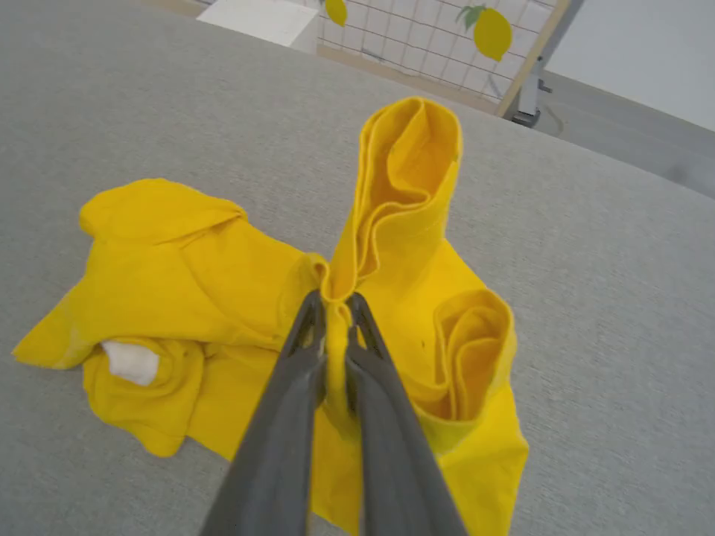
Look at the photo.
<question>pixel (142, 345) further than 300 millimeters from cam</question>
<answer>nope</answer>
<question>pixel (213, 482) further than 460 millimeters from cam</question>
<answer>nope</answer>
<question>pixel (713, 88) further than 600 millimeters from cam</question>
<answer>yep</answer>
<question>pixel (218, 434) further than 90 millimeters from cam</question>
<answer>yep</answer>
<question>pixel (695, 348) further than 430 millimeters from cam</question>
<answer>nope</answer>
